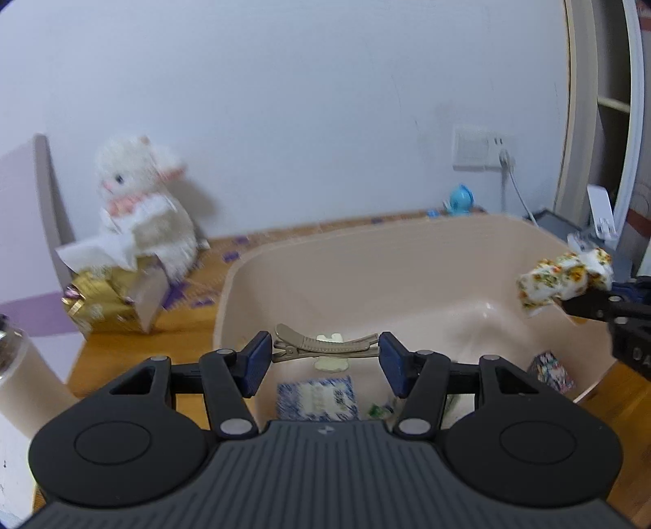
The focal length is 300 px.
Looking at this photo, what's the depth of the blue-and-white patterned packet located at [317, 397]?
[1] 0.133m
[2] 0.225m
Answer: 2
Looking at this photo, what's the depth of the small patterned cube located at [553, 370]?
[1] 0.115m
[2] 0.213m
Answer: 2
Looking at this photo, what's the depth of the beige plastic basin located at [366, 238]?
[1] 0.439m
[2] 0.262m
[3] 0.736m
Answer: 2
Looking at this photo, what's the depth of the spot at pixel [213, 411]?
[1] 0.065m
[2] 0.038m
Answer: 1
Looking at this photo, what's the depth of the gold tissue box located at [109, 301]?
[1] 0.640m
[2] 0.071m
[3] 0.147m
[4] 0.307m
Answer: 4
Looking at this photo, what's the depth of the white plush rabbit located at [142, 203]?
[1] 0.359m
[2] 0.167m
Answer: 1
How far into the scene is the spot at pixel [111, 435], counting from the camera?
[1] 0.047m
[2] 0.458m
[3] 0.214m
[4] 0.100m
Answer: 1
